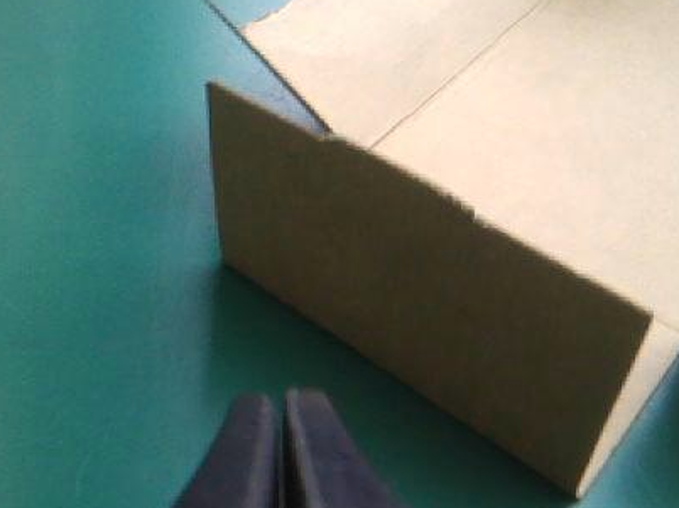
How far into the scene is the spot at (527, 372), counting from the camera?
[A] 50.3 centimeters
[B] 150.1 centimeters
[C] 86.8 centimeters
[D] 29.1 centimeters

[D] 29.1 centimeters

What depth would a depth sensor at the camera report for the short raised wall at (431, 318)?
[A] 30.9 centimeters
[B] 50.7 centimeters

[A] 30.9 centimeters

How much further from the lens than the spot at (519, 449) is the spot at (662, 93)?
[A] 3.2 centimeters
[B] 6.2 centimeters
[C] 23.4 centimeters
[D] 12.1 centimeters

[D] 12.1 centimeters

